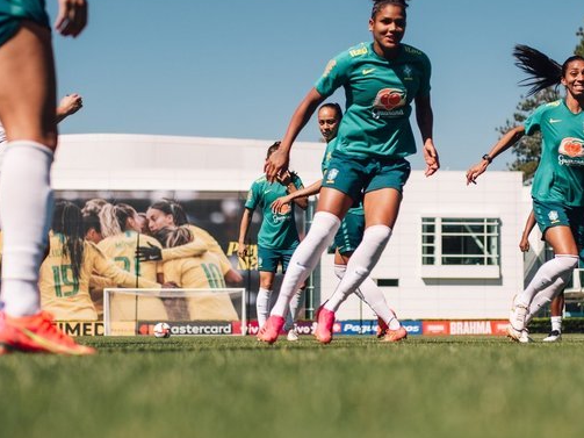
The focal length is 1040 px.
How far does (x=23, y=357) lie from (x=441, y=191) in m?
56.0

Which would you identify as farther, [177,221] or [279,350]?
[177,221]

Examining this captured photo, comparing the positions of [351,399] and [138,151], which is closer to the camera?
[351,399]

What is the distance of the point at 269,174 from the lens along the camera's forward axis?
747cm

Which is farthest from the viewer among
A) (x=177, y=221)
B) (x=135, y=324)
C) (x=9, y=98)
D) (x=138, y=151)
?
(x=138, y=151)

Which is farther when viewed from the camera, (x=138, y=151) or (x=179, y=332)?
(x=138, y=151)

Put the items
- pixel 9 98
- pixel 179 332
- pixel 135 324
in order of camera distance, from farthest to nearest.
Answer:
1. pixel 135 324
2. pixel 179 332
3. pixel 9 98

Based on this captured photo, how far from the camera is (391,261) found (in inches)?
2305

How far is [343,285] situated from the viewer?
8.57 meters

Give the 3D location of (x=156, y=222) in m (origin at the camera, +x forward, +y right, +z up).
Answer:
(55.42, -7.14, -0.18)

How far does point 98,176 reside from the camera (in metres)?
56.7

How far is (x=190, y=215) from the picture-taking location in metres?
55.5

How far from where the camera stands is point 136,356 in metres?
4.73

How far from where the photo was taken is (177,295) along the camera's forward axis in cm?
4821

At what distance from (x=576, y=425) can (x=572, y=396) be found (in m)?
0.52

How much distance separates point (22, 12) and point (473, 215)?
55681 millimetres

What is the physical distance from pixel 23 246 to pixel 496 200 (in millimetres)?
56202

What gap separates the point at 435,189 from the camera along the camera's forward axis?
59371 mm

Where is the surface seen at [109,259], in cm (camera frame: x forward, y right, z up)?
(5558, -959, -214)

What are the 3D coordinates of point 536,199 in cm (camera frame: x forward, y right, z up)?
(1089, 259, 21)

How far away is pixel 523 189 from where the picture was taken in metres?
60.6

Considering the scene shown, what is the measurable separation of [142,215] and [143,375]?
52.6 metres

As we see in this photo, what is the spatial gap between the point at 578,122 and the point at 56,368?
8.38 metres
